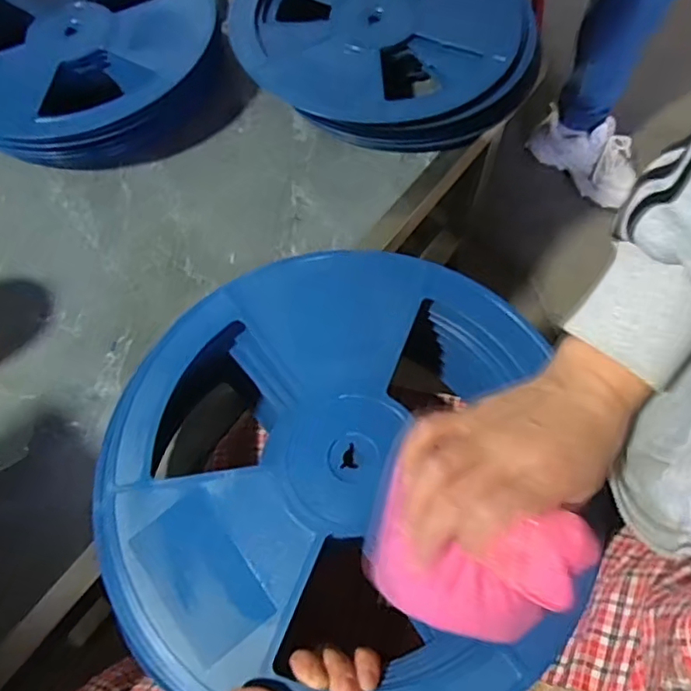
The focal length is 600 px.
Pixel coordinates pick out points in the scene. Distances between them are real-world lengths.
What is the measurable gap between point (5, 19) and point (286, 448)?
63.1 centimetres

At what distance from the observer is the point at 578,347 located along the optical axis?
0.36 meters

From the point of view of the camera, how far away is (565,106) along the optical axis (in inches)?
45.15

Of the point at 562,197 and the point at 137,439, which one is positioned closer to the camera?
the point at 137,439

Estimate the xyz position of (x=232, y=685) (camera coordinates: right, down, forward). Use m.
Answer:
(-0.065, 0.195, 0.341)

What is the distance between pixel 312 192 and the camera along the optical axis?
66.0cm

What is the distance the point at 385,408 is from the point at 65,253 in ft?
1.38

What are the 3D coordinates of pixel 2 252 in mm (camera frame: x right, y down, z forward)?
(-365, -99, 630)

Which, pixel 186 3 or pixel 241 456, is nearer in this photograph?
pixel 241 456

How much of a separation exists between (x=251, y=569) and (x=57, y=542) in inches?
8.97

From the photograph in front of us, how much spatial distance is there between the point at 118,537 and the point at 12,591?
0.18m

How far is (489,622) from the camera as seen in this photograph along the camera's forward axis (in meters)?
0.33

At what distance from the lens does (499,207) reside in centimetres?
118.6

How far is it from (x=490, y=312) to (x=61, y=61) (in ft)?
1.77

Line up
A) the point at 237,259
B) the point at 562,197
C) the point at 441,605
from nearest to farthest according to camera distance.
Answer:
the point at 441,605
the point at 237,259
the point at 562,197

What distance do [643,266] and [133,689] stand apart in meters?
0.42

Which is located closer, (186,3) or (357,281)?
(357,281)

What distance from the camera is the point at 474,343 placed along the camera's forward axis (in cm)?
45.5

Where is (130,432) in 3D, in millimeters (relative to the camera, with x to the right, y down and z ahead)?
(-149, 60, 410)

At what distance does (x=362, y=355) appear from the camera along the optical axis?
1.409ft

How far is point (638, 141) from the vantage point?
4.296 ft

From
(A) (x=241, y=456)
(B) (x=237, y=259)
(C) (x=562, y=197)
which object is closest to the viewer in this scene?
(A) (x=241, y=456)

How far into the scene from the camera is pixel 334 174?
2.221 feet
